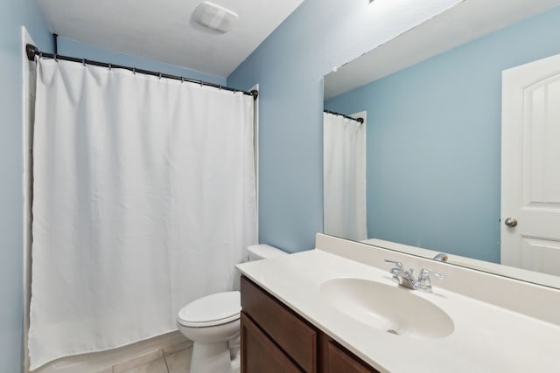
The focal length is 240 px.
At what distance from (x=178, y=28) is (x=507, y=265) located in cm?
218

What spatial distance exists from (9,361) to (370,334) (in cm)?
157

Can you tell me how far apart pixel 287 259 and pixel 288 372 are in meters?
0.49

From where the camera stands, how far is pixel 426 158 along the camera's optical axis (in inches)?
37.4

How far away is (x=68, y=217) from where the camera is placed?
1416 mm

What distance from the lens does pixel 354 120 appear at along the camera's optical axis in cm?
121

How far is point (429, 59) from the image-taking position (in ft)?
3.05

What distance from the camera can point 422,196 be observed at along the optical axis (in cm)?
97

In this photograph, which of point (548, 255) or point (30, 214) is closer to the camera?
point (548, 255)

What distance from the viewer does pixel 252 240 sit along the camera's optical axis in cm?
200

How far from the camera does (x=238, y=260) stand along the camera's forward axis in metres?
1.94

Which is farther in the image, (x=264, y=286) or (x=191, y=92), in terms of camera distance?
(x=191, y=92)

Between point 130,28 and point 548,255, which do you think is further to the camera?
point 130,28

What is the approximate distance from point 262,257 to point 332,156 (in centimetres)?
81

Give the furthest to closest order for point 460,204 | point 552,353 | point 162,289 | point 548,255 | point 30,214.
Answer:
point 162,289, point 30,214, point 460,204, point 548,255, point 552,353

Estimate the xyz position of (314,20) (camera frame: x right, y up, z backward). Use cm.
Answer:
(20, 96, -137)

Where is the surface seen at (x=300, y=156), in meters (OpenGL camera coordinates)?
(0.13, 0.19, -1.53)

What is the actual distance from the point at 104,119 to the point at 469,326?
2007mm

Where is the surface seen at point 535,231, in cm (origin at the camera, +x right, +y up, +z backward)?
(76, -14, -71)

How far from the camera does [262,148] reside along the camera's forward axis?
1929 mm

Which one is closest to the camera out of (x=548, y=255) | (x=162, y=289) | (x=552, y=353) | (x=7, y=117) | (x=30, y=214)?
(x=552, y=353)

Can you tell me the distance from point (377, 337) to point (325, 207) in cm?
82

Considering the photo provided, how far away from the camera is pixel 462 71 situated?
2.74 ft
